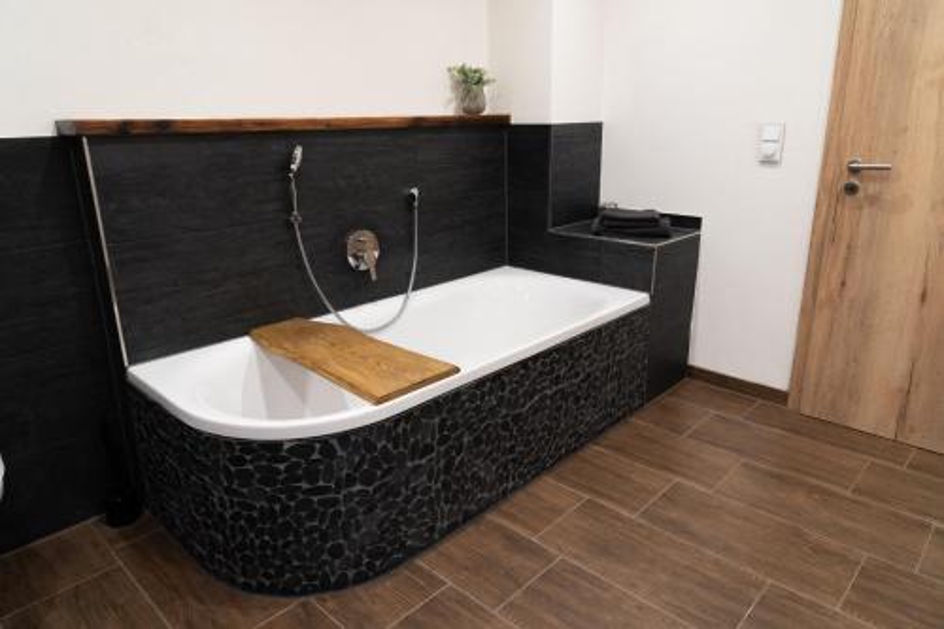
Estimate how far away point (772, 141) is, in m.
2.52
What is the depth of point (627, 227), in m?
2.76
